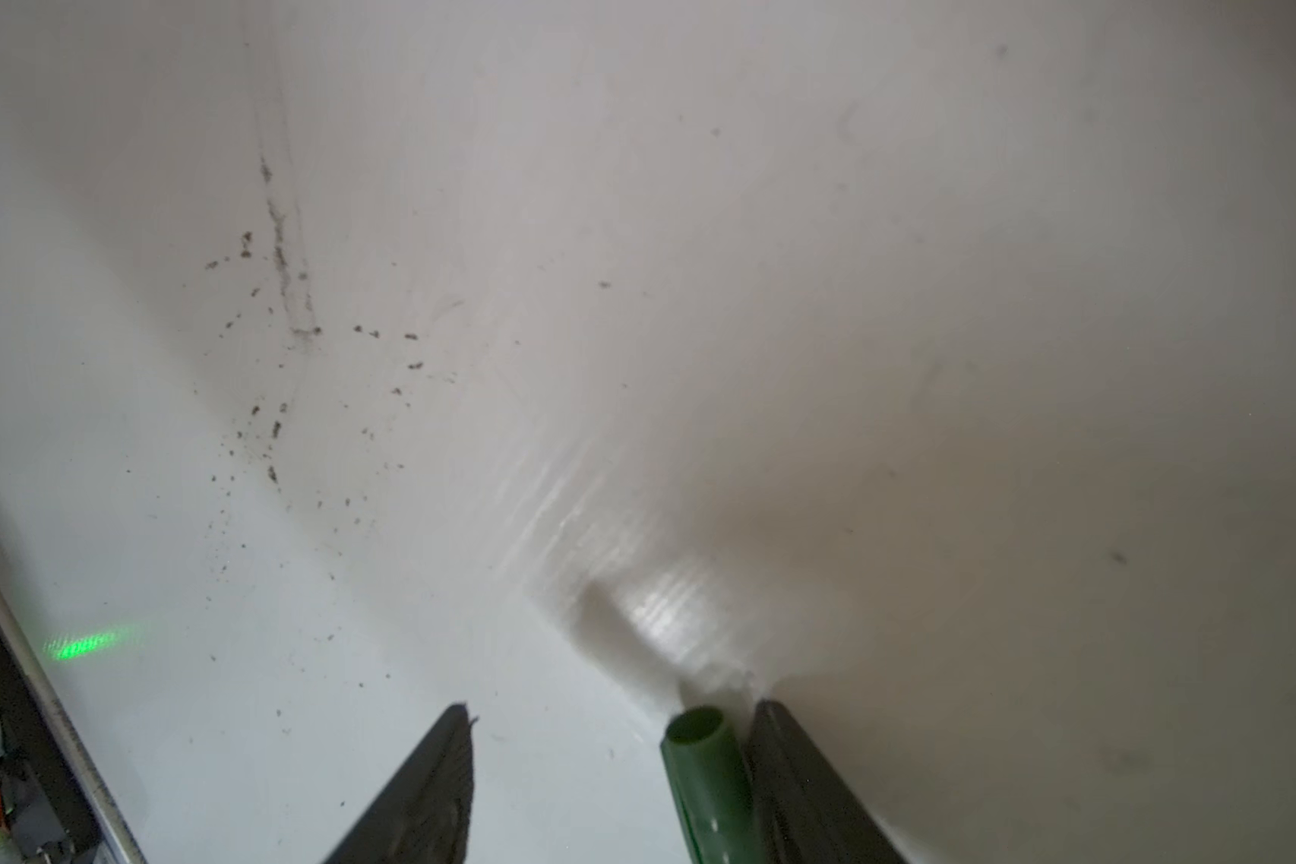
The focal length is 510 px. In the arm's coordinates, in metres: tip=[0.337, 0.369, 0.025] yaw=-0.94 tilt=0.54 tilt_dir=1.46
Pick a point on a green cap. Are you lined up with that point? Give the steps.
Green cap: at (709, 789)
Spot straight below the gripper: (637, 687)
Gap right in the image ~ 0.017 m
Gap up in the image ~ -0.010 m
Image right, in the arm's axes = (cos(yaw), sin(yaw)) = (cos(-0.94), sin(-0.94)) = (0.590, -0.808)
Image up, in the arm's axes = (-sin(yaw), cos(yaw)) = (0.808, 0.590)
Move = gap right * image right + gap up * image up = 0.017 * (0.590, -0.808) + (-0.010) * (0.808, 0.590) = (0.002, -0.020) m
Target = tip + move = (0.337, 0.369) + (0.002, -0.020) = (0.339, 0.349) m
Distance to move = sqrt(0.002**2 + (-0.020)**2) = 0.02010 m
Lined up (within 0.02 m)? 0.02010 >= 0.02, so no
